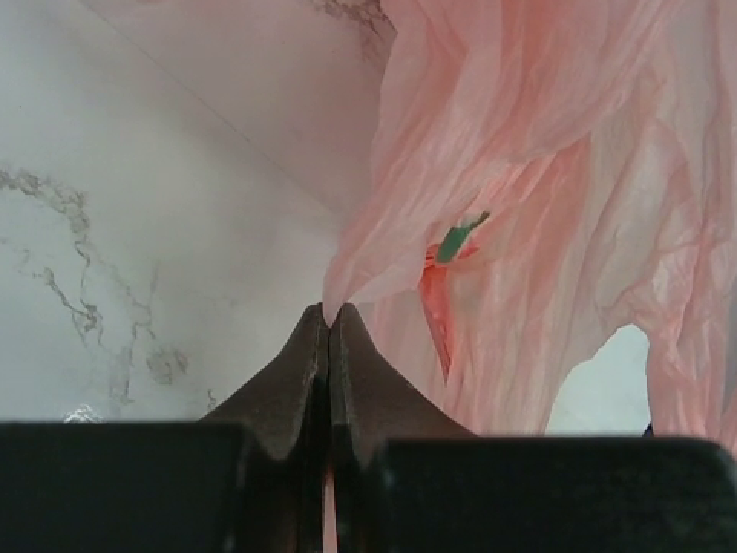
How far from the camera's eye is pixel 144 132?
0.202 metres

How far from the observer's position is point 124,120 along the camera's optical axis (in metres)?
0.200

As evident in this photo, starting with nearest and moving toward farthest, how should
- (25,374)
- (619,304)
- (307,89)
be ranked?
(25,374) < (307,89) < (619,304)

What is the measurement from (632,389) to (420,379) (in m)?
0.094

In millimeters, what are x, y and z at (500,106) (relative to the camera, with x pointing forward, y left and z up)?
(176, -38, 50)

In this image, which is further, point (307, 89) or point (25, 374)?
point (307, 89)

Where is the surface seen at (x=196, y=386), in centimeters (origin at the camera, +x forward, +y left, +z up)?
(20.4, 5.9, -3.7)

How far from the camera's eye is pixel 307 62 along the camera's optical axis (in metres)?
0.220

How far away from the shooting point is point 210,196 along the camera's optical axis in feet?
0.681

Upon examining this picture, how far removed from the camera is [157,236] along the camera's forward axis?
0.202 m

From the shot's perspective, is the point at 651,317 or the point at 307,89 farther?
the point at 651,317

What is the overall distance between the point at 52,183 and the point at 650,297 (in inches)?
9.04

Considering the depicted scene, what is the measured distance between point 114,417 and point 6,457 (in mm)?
179

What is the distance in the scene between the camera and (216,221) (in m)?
0.208

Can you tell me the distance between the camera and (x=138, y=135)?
0.201 meters

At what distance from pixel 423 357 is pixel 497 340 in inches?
1.08

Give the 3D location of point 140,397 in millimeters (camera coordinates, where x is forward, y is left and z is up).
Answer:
(199, 76, -40)

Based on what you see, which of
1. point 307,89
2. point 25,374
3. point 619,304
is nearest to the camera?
point 25,374

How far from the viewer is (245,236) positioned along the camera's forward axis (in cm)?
21.1

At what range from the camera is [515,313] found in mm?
225

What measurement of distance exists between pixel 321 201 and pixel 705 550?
0.195m

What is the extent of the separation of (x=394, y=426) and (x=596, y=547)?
4.9 cm

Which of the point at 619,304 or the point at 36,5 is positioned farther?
the point at 619,304
